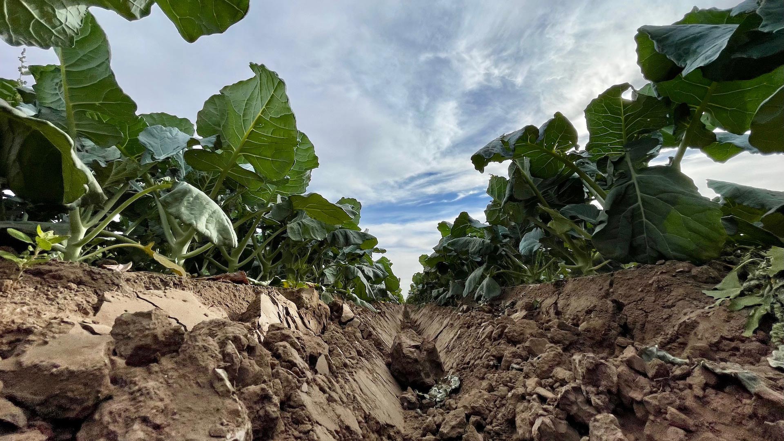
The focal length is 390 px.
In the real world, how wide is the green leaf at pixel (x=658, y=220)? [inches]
It measures about 6.5 inches.

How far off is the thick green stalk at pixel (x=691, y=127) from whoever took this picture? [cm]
I'd say 55.9 centimeters.

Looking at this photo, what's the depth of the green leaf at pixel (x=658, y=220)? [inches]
Around 21.2 inches.

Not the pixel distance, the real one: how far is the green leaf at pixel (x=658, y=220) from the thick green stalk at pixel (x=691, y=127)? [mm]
They're about 150 millimeters apart.

